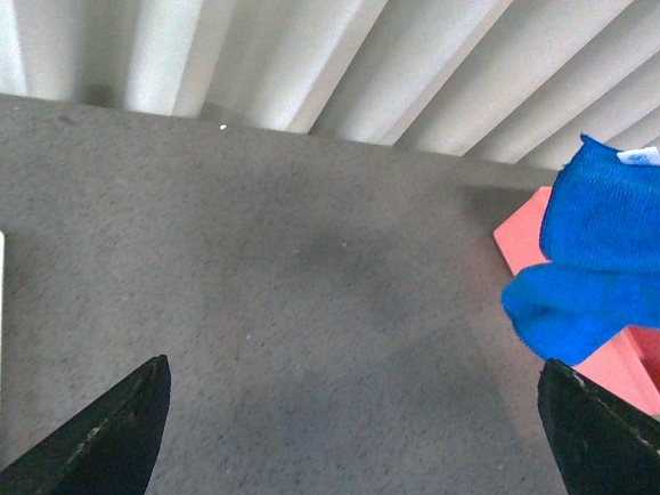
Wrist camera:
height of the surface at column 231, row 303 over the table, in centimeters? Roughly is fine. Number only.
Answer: 0
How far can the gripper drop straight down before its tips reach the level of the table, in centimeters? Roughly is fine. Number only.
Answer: 30
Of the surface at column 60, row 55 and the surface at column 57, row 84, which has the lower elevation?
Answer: surface at column 57, row 84
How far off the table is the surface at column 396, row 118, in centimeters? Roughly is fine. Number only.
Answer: 7
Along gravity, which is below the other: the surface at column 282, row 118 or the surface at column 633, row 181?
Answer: surface at column 282, row 118
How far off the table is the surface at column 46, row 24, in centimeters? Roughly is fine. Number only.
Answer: 9
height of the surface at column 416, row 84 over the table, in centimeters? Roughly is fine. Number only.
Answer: 13
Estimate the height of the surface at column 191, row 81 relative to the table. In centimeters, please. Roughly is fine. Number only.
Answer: 6
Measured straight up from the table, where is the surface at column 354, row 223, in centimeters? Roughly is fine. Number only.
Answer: 0
